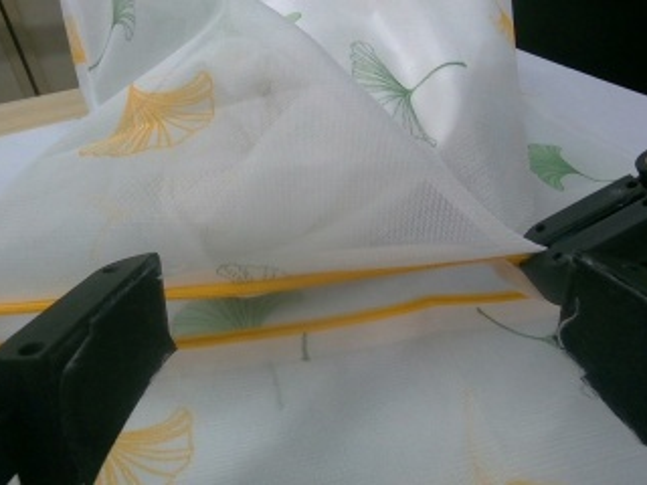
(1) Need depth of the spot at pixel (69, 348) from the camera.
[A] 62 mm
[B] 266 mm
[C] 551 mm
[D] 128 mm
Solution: A
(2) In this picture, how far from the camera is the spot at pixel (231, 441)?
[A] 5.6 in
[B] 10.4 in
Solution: A
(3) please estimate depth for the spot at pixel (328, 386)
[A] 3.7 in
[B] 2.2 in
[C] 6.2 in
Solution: C
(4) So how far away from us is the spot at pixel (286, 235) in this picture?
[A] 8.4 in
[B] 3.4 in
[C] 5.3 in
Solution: C
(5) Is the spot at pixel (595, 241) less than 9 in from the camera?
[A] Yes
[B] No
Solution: A
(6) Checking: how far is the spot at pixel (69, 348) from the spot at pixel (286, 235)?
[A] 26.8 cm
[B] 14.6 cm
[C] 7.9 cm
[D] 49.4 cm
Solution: C
